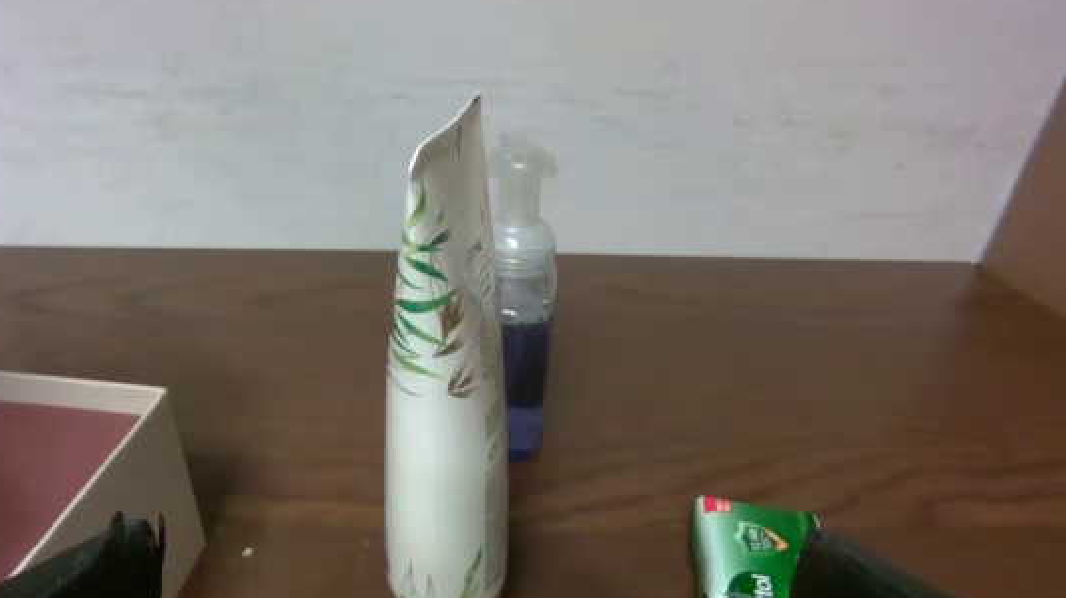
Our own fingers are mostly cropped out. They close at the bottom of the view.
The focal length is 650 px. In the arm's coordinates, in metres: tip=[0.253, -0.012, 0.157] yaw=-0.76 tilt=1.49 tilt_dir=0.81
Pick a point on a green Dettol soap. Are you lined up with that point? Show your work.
Green Dettol soap: pixel (749, 535)
Where the gripper would land if lowered vertically: below the picture
Error right in the picture ≈ 0.123 m
Error up in the picture ≈ 0.147 m
Picture right, in the arm's axes = (cos(yaw), sin(yaw)) = (cos(-0.76), sin(-0.76)) = (0.725, -0.689)
Picture up, in the arm's axes = (-sin(yaw), cos(yaw)) = (0.689, 0.725)
Move = error right × picture right + error up × picture up = 0.123 × (0.725, -0.689) + 0.147 × (0.689, 0.725) = (0.190, 0.022) m
Target = tip + move = (0.253, -0.012) + (0.190, 0.022) = (0.443, 0.010) m
Distance to move = √(0.190² + 0.022²) = 0.191 m
Lined up (within 0.02 m)? 0.191 ≥ 0.02, so no
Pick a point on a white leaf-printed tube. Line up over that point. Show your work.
White leaf-printed tube: pixel (446, 395)
Where the gripper would land if lowered vertically: below the picture
Error right in the picture ≈ -0.010 m
Error up in the picture ≈ 0.102 m
Picture right, in the arm's axes = (cos(yaw), sin(yaw)) = (cos(-0.76), sin(-0.76)) = (0.725, -0.689)
Picture up, in the arm's axes = (-sin(yaw), cos(yaw)) = (0.689, 0.725)
Move = error right × picture right + error up × picture up = -0.010 × (0.725, -0.689) + 0.102 × (0.689, 0.725) = (0.063, 0.081) m
Target = tip + move = (0.253, -0.012) + (0.063, 0.081) = (0.316, 0.069) m
Distance to move = √(0.063² + 0.081²) = 0.103 m
Lined up before moving (within 0.02 m)? 0.103 ≥ 0.02, so no
